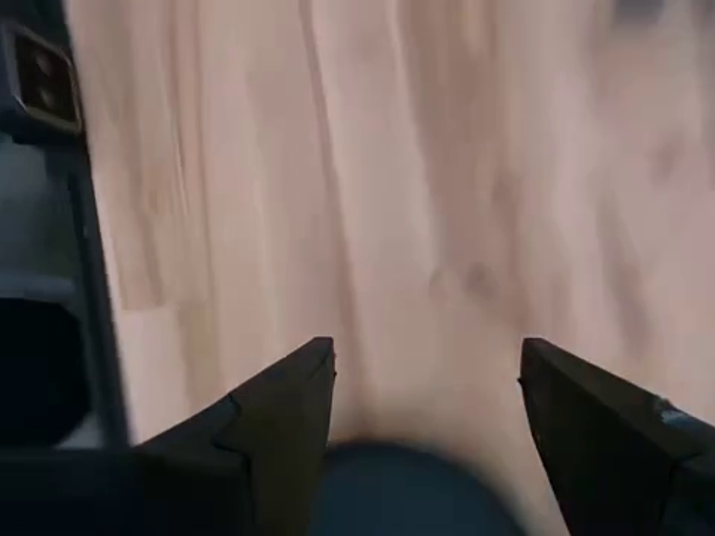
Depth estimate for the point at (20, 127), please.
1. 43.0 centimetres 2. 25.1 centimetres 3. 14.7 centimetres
2
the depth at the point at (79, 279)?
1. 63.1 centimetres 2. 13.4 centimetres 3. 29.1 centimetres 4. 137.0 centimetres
3
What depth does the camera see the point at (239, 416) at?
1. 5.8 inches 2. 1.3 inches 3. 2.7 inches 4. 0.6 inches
3
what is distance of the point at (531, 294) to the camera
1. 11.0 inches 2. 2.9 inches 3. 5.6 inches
1
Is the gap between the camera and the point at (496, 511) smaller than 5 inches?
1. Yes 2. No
2
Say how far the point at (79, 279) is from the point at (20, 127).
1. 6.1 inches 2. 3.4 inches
2
